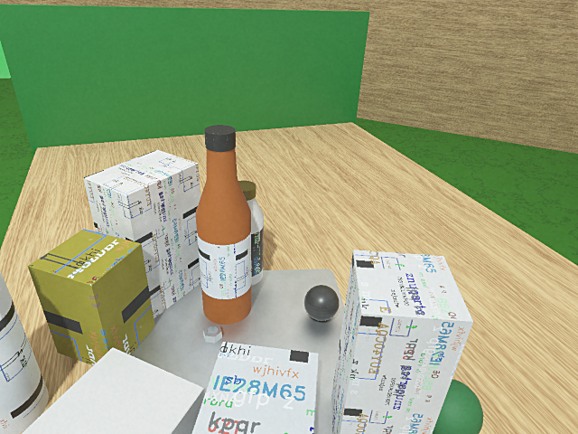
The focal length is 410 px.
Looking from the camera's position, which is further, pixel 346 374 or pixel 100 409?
pixel 100 409

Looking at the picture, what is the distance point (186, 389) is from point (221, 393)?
1.25 inches

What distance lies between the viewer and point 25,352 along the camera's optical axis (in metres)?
0.36

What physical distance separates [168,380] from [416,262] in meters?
0.24

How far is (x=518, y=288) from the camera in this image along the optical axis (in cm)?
57.8

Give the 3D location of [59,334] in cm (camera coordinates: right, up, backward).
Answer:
(-23.8, -12.1, -42.7)

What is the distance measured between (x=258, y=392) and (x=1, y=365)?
0.700 ft

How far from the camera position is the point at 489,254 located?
0.65 m

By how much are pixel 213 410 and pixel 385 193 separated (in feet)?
1.86

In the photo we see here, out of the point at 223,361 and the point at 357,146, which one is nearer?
the point at 223,361

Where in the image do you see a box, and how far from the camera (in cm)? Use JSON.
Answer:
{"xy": [94, 295], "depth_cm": 37.4}

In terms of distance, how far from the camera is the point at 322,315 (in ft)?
1.59

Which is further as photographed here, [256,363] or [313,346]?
[313,346]

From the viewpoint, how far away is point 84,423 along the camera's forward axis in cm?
33.7

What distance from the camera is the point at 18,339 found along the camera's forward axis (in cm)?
34.8

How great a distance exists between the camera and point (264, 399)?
1.208ft

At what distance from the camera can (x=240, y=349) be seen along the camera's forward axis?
41.5cm

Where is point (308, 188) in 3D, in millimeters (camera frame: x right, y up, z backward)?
(39, 57, -820)

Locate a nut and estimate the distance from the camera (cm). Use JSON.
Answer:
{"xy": [213, 336], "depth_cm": 46.3}

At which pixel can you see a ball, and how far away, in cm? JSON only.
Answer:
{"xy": [321, 302], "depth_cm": 48.2}
